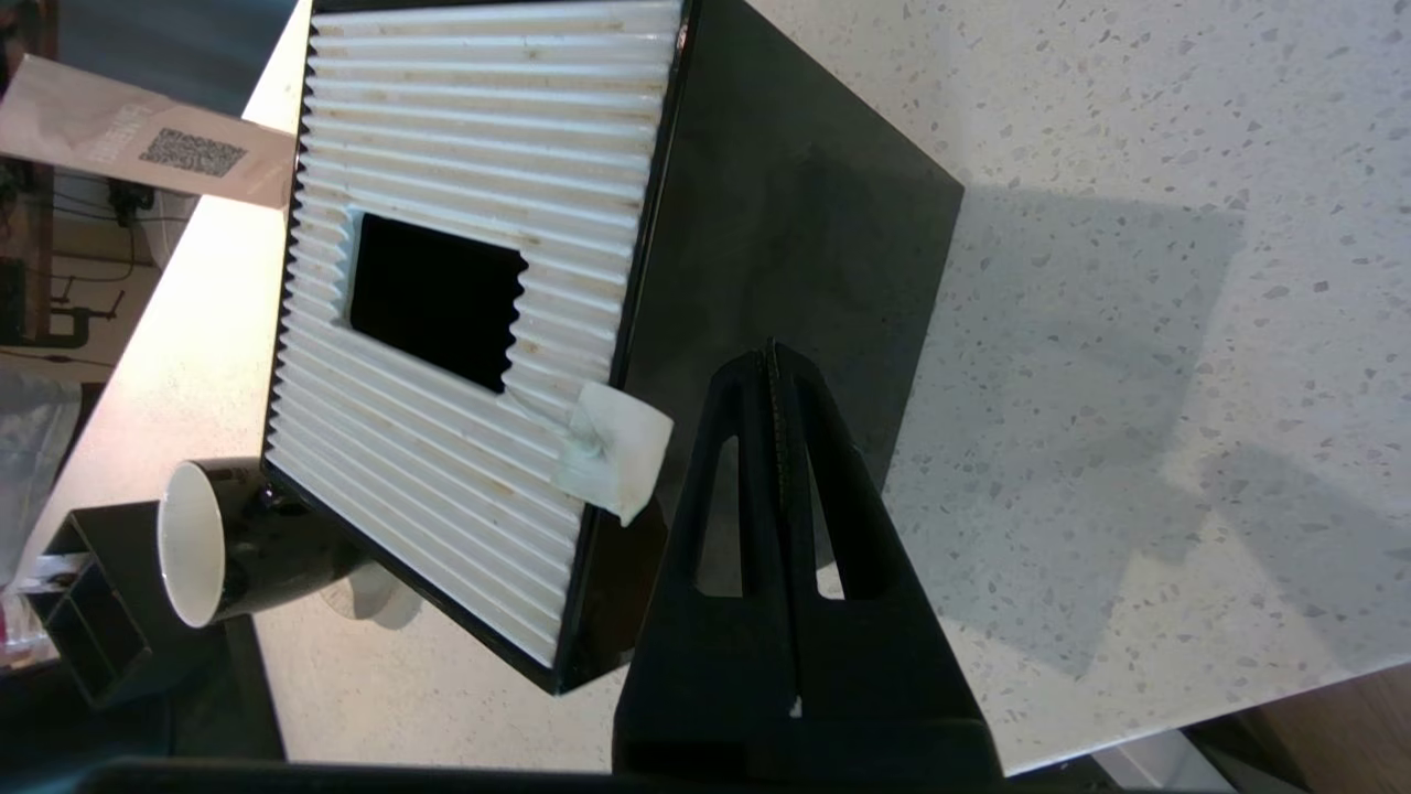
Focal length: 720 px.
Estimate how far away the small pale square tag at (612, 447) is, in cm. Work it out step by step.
True size ≈ 2.1 cm
Edge pixels: (588, 503), (634, 398)
Apparent size = √((634 − 588)² + (503 − 398)²) = 115 px
Distance = focal length × true size / apparent size = 720 × 2.1 / 115 = 13.1 cm
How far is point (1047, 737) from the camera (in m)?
0.229
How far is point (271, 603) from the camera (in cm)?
39.8
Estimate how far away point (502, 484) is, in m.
0.146
